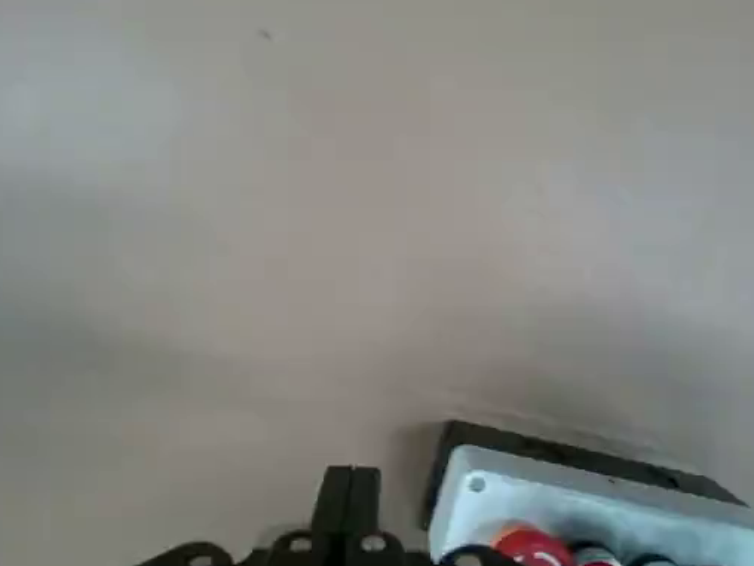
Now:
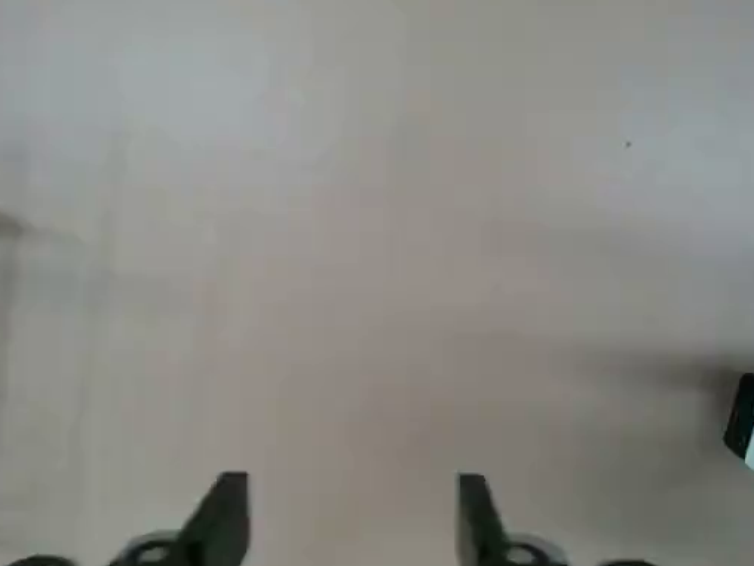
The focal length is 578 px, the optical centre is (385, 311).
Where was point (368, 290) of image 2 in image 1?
out of view
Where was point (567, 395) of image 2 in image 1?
[172, 433]
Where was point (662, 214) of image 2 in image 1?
[317, 154]
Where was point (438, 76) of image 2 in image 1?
out of view
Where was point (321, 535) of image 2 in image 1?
out of view
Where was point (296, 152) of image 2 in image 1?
out of view
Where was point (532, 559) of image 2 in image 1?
on the gripper
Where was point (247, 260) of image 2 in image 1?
out of view
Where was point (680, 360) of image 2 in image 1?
[349, 391]
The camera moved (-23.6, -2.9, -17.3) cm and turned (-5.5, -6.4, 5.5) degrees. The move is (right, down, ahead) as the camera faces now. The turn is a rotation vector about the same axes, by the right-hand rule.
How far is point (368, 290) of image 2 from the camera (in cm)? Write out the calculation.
Same point in image 1: out of view, so can't triangulate
Depth by eye ≈ 48.9 cm
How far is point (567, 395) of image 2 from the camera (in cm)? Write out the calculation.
Same point in image 1: (172, 433)
Lens distortion: small
Corrected for the turn = (172, 433) rotated by (5.5, 6.4, -5.5) degrees = (255, 389)
Shift in x = 255 - 567 = -312 px
Pixels from centre = 255 - 385 = -130 px
Depth = (focal length × move right - pixels from centre × move ahead) / shift = (578 × (-23.6) - (-130) × (-17.3)) / (-312) = (-13640.8 - 2249) / (-312) = -15889.8 / (-312) = 50.9 cm
